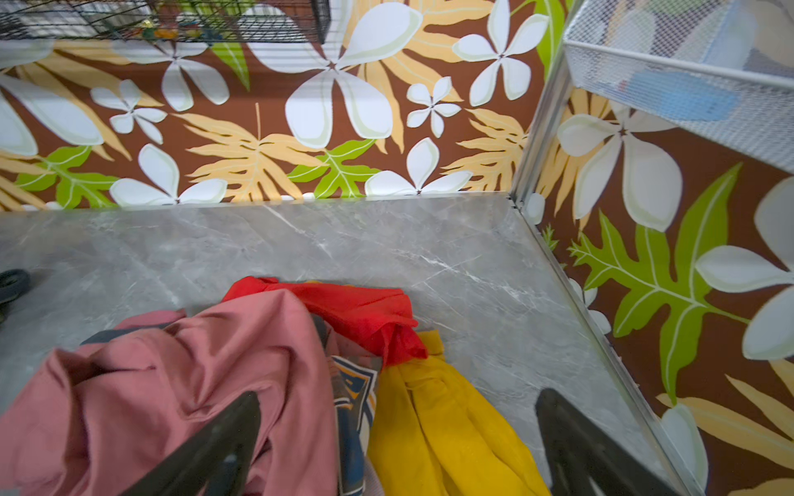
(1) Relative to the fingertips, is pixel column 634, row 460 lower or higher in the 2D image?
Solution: lower
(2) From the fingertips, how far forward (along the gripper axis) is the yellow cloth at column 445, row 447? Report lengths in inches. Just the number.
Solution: 3.6
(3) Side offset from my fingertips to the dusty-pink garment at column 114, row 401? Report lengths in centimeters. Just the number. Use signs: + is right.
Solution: -16.8
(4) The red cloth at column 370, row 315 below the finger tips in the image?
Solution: nope
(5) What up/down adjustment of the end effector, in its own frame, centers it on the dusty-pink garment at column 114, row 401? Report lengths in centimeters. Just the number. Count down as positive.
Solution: 6.5
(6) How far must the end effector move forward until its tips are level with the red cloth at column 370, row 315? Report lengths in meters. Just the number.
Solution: 0.170
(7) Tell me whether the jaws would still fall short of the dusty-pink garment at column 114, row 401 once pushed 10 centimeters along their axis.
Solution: nope
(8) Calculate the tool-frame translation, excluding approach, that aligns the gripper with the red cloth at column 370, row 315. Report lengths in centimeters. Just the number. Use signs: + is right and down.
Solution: -2.4, 10.5
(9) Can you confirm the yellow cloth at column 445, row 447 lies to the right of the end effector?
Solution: yep
